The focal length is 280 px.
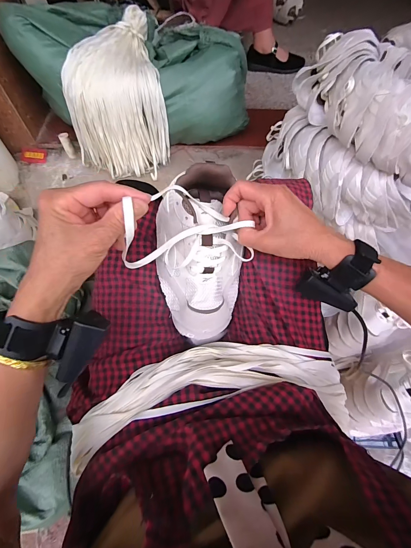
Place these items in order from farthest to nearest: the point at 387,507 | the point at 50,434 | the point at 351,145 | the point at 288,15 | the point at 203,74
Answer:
the point at 288,15 > the point at 203,74 > the point at 351,145 > the point at 50,434 > the point at 387,507

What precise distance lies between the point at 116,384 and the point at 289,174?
67.8 centimetres

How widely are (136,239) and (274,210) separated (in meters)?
0.187

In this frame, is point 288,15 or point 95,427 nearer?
point 95,427

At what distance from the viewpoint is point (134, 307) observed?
0.382 metres

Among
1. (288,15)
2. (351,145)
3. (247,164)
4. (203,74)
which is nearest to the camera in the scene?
(351,145)

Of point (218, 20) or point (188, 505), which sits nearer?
point (188, 505)

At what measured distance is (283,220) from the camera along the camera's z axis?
31.3 cm

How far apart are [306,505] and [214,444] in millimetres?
85

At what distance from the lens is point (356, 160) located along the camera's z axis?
656 millimetres

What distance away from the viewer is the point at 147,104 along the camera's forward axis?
0.777 meters

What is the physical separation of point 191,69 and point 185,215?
643 mm

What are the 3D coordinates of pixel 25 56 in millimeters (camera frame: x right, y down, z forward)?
(-462, -559, 722)

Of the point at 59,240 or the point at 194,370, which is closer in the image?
the point at 59,240

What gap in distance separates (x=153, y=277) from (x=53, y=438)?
1.479 feet

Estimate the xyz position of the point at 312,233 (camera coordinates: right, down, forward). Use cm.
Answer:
(11.7, -4.4, 30.8)

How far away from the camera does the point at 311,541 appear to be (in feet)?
0.598

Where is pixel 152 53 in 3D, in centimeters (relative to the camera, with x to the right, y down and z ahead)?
(-15.4, -64.3, 82.0)

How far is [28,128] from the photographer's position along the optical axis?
3.029 ft

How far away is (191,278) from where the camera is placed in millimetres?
365

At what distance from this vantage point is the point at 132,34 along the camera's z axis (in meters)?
0.791

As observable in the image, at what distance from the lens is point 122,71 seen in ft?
2.387

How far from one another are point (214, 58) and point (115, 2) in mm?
415
